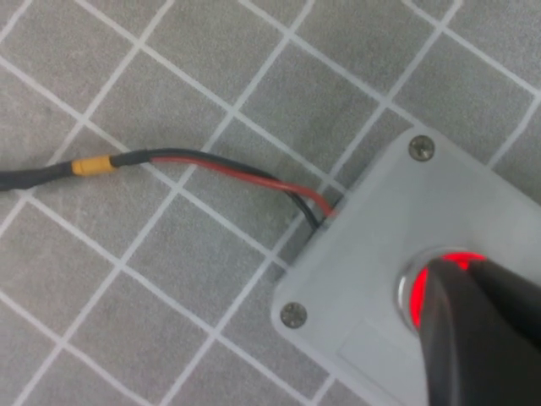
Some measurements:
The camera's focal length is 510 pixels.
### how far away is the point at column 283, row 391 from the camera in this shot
0.214 metres, roughly.

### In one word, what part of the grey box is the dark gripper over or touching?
Button

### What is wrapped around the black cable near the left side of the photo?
A yellow-orange band

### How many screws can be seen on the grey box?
Two screws

